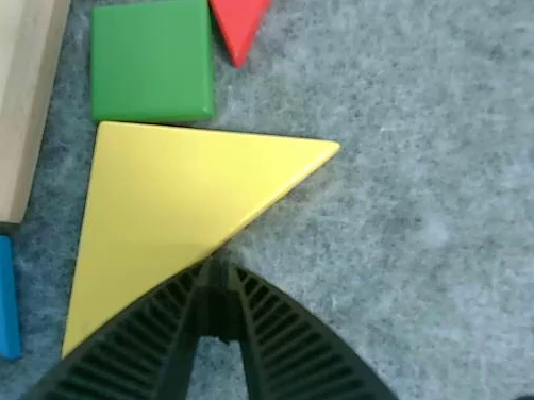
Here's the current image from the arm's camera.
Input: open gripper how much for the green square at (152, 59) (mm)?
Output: 36 mm
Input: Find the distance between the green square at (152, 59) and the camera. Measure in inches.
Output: 5.5 in
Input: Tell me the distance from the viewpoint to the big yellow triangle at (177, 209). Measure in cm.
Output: 12.9 cm
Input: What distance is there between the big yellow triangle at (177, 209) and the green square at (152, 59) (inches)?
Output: 1.8 in
